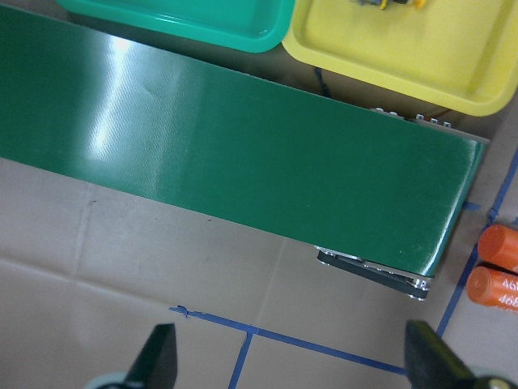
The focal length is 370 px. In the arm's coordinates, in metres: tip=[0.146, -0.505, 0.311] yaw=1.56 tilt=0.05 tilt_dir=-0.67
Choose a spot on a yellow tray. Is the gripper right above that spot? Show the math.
Yellow tray: pixel (447, 54)
Spot straight below the gripper: (280, 219)
Gap right in the picture ≈ 0.189 m
Gap up in the picture ≈ 0.176 m
Picture right, in the arm's axes = (cos(yaw), sin(yaw)) = (cos(1.56), sin(1.56)) = (0.011, 1.000)
Picture up, in the arm's axes = (-sin(yaw), cos(yaw)) = (-1.000, 0.011)
Move = gap right × picture right + gap up × picture up = 0.189 × (0.011, 1.000) + 0.176 × (-1.000, 0.011) = (-0.174, 0.191) m
Goal = tip + move = (0.146, -0.505) + (-0.174, 0.191) = (-0.028, -0.314) m
Length of the move = √((-0.174)² + 0.191²) = 0.258 m
Lined up (within 0.02 m)? 0.258 ≥ 0.02, so no
